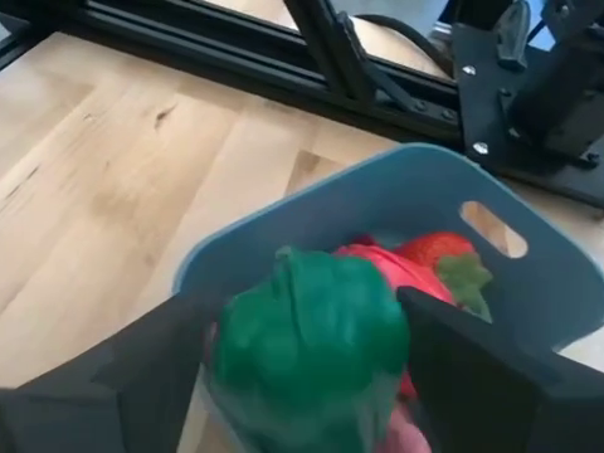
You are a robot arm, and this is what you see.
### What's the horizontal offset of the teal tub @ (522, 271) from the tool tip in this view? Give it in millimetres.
right: 103 mm

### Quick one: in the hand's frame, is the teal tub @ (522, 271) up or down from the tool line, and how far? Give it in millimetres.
down: 26 mm

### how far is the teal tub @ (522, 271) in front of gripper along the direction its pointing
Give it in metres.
0.068 m

